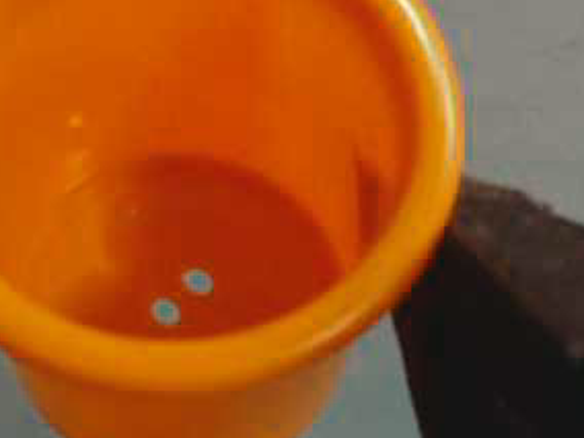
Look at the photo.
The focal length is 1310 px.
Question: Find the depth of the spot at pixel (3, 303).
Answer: The estimated depth of the spot at pixel (3, 303) from the camera is 11.0 cm.

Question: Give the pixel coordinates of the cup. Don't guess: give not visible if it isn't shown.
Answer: (177, 149)

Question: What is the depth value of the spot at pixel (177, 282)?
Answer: Along the camera's viewing axis, the spot at pixel (177, 282) is 16.2 cm out.

